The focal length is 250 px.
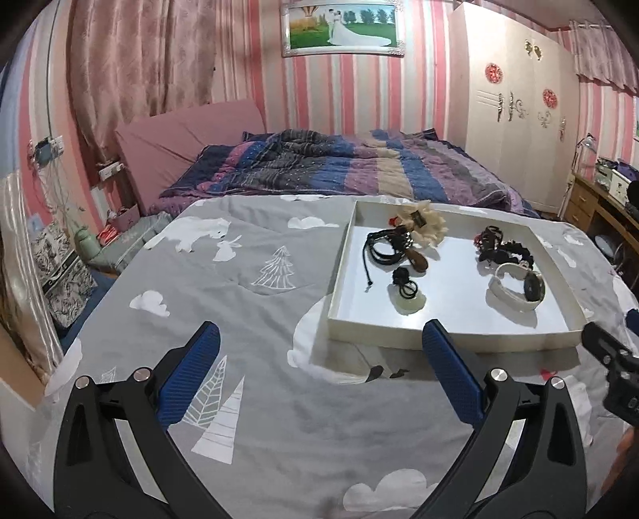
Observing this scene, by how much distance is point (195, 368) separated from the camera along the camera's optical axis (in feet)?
0.264

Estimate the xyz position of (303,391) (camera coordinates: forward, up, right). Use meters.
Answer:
(0.181, -0.113, -0.013)

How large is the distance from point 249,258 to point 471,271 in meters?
0.305

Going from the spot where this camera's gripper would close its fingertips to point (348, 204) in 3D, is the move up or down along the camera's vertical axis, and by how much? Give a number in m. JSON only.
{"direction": "up", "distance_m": 0.127}

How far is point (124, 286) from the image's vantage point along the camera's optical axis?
0.279 m

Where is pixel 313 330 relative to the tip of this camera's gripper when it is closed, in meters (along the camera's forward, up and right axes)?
(0.102, -0.039, -0.005)

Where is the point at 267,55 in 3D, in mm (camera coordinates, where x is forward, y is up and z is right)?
(2132, 2327, -598)

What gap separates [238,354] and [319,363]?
0.076 meters

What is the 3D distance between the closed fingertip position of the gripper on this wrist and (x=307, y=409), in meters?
0.096

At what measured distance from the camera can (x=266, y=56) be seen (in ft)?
7.039

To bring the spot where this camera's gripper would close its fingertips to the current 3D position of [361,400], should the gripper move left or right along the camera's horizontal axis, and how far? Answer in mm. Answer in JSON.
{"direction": "right", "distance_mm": 34}

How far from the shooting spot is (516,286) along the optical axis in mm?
258

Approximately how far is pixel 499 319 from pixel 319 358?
0.208m

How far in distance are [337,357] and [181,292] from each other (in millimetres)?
205

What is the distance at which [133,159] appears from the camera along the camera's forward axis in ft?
3.430

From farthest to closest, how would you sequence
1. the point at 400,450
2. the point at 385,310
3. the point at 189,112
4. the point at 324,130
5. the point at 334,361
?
the point at 324,130 → the point at 189,112 → the point at 385,310 → the point at 334,361 → the point at 400,450

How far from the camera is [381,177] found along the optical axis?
118.9 centimetres

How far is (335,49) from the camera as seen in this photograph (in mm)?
1999

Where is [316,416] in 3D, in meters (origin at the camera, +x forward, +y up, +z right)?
(0.163, -0.126, -0.002)

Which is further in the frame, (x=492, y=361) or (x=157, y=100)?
(x=157, y=100)

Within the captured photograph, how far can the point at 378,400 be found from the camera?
0.172 metres

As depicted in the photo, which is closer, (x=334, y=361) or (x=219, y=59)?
(x=334, y=361)

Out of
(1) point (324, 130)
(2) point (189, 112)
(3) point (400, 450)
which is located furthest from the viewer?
(1) point (324, 130)

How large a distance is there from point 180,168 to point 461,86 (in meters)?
2.618

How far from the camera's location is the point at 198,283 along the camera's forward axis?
287 millimetres

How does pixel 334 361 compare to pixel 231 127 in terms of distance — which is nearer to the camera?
pixel 334 361

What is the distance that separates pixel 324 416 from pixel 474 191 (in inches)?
47.97
